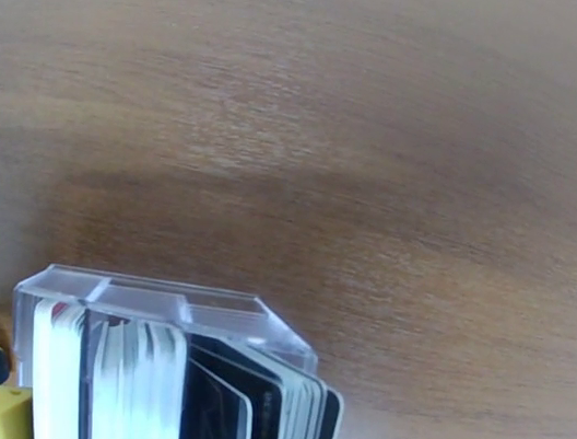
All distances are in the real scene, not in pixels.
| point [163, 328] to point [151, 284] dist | 7 centimetres. |
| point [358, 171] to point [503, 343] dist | 9 centimetres. |
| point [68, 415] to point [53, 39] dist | 17 centimetres. |
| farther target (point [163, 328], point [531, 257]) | Point [531, 257]. |
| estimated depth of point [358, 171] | 17 centimetres. |
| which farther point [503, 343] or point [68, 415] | Point [503, 343]. |
